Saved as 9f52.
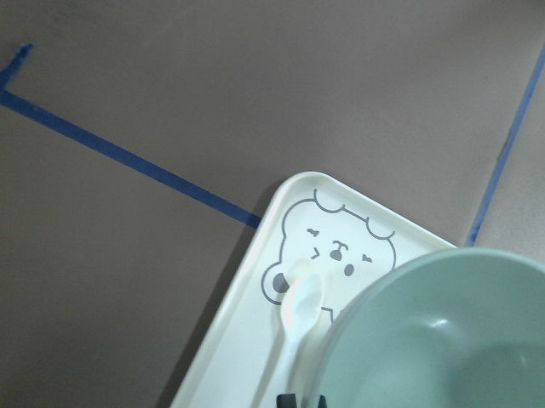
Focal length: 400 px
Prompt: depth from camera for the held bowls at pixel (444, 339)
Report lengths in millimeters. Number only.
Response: 198

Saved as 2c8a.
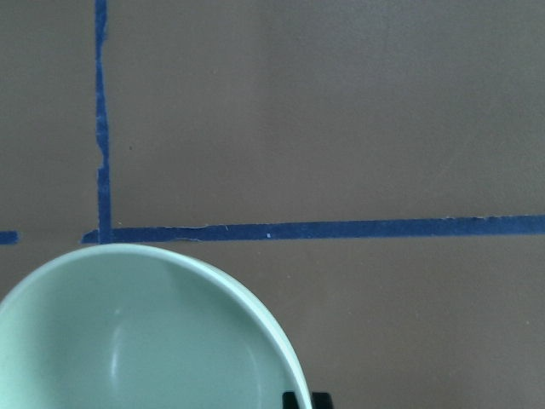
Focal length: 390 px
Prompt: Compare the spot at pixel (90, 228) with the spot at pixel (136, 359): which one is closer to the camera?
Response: spot at pixel (136, 359)

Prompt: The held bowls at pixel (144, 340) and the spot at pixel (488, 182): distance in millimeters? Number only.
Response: 196

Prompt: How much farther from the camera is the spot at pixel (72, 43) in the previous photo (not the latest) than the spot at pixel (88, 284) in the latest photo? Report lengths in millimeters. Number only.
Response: 88

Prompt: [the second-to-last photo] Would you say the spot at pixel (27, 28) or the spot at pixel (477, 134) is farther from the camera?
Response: spot at pixel (477, 134)

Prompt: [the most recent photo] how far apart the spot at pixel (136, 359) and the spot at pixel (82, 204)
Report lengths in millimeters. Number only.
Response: 127

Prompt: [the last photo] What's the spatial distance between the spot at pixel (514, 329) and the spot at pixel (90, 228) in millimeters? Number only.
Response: 264

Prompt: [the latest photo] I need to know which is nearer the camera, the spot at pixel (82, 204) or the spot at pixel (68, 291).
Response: spot at pixel (68, 291)

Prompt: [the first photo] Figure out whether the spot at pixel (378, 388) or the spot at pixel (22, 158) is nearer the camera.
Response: spot at pixel (378, 388)

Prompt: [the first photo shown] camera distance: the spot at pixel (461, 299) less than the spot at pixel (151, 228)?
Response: Yep

